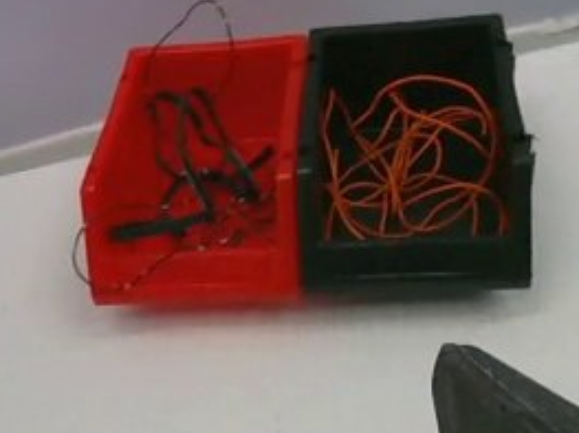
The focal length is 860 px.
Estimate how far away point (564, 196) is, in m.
0.514
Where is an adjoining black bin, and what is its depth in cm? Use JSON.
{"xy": [355, 62], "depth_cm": 54.8}
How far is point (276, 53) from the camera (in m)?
0.549
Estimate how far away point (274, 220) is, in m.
0.524
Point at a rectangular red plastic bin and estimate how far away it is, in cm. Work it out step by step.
Pixel: (254, 271)
Edges: (89, 165), (294, 171)
Size in pixels = √((294 − 89)² + (171 − 165)²) = 205 px
Physical size ≈ 11.9 cm
Distance from the camera = focal length × physical size / size in pixels = 860 × 11.9 / 205 = 49.9 cm
